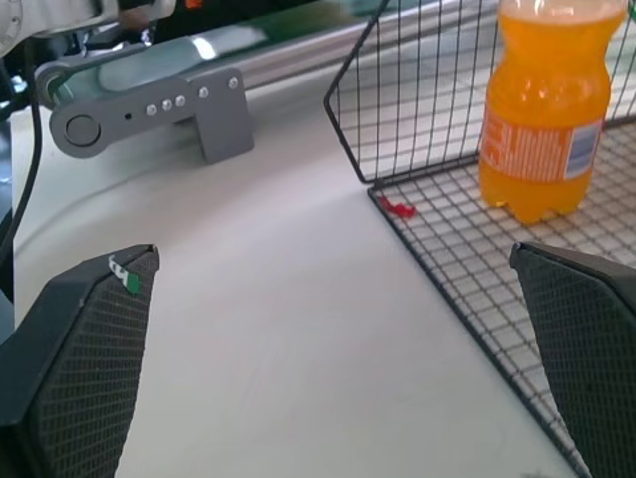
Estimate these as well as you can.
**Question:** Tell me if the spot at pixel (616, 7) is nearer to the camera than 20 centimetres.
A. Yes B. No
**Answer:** B

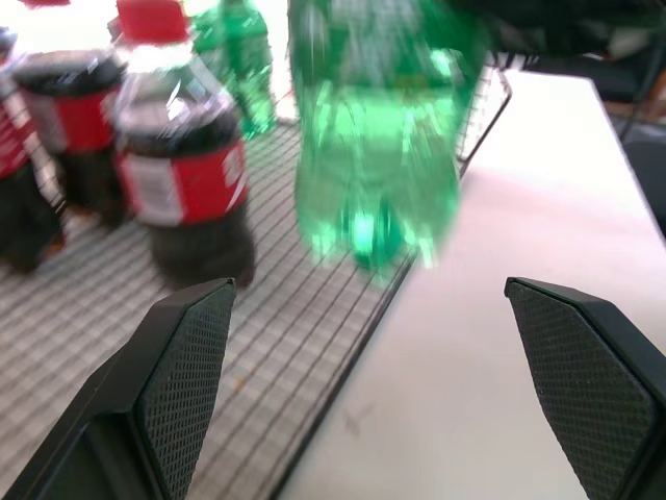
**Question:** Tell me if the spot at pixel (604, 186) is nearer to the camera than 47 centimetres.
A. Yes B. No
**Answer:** A

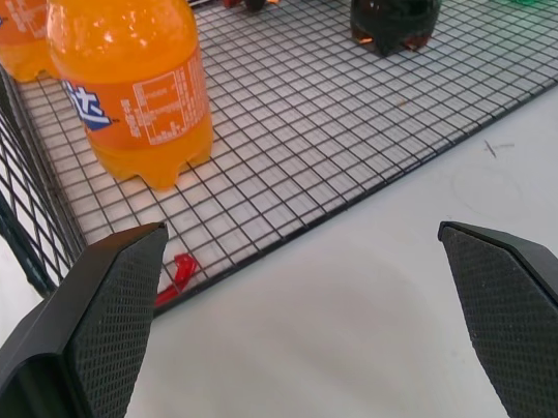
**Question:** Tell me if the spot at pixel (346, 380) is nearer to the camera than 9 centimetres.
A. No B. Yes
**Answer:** A

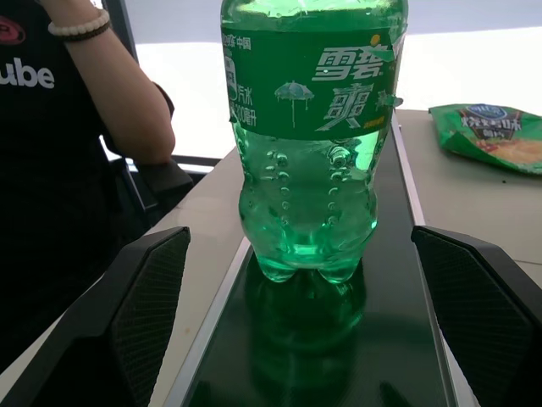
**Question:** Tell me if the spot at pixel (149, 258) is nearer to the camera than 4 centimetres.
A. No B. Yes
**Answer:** A

